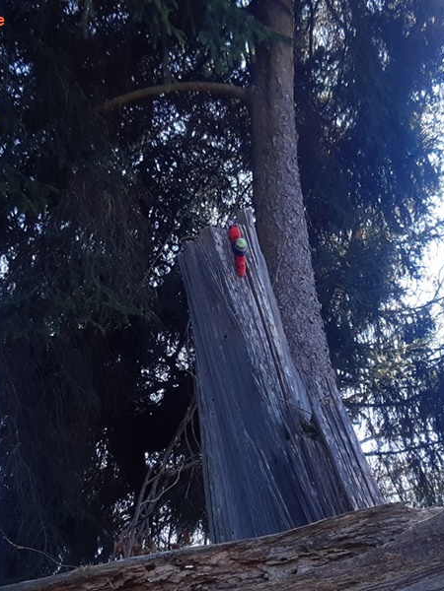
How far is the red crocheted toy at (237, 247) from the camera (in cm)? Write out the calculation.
Endpoints: (234, 223), (245, 276)
Physical span ≈ 37.8 cm
Span in pixels = sqrt((245 - 234)^2 + (276 - 223)^2) = 54 px
Focal length ≈ 720 px
Distance from the camera = focal length * physical span / span in pixels = 720 * 37.8 / 54 = 504.0 cm
